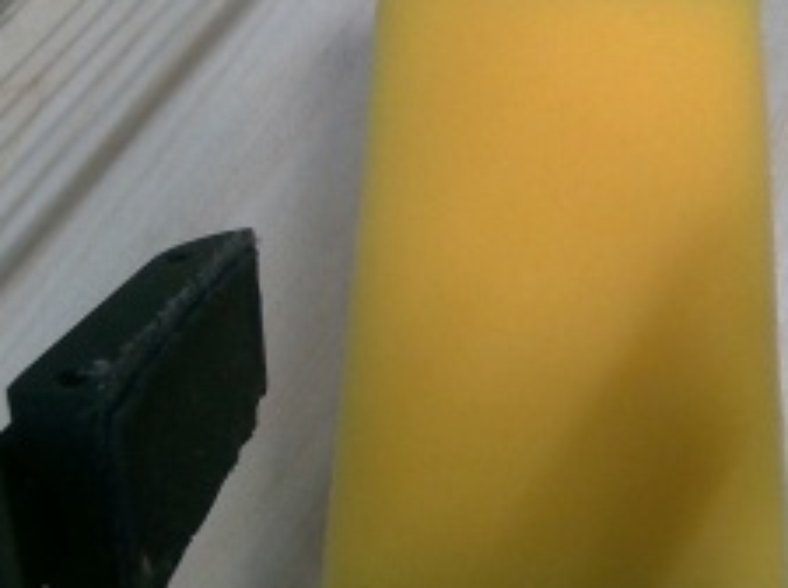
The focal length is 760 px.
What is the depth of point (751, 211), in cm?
12.9
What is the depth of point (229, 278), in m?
0.085
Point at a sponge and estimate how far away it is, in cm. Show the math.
Location: (558, 288)
Edges: (356, 280), (772, 292)
Apparent size = sqrt((772 - 356)^2 + (292 - 280)^2) = 416 px
True size ≈ 6.8 cm
Depth = focal length * true size / apparent size = 760 * 6.8 / 416 = 12.4 cm
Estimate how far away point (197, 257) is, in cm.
8.6
